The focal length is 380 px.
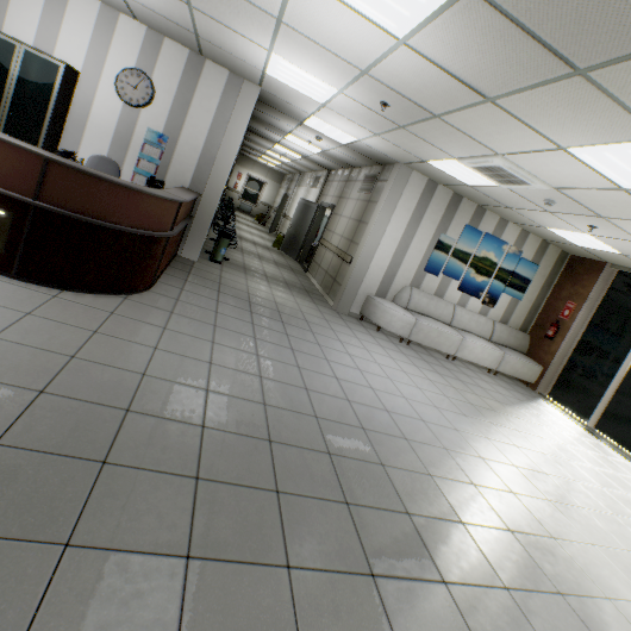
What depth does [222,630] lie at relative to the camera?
5.35ft

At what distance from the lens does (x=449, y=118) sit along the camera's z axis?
4.20 meters

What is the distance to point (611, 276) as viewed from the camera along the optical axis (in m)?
8.01

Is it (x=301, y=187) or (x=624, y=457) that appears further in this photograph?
(x=301, y=187)

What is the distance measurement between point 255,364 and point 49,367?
1.80 m

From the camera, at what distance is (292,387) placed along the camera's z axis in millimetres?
3911

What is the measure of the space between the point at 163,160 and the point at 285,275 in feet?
13.0

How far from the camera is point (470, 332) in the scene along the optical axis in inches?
344

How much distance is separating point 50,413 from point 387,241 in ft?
21.9

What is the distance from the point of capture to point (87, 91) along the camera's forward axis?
602 cm

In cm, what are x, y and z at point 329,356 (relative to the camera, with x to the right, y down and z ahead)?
(20, 55, 524)

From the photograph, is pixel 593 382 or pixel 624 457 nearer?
pixel 624 457

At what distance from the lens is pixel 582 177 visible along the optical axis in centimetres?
418

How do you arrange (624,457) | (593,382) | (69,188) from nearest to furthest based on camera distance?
(69,188) < (624,457) < (593,382)

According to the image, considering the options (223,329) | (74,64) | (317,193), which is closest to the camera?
(223,329)

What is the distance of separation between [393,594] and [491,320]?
7911 millimetres

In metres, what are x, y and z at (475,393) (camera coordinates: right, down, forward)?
(2.77, 1.33, 6.52)

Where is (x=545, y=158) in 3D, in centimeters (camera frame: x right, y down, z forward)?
(264, -179, 412)

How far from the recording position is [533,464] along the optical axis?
458cm

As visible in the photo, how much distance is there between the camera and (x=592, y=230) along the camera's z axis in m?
6.09

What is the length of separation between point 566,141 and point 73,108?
6.98m

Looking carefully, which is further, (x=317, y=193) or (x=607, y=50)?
(x=317, y=193)

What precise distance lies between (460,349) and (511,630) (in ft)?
20.7
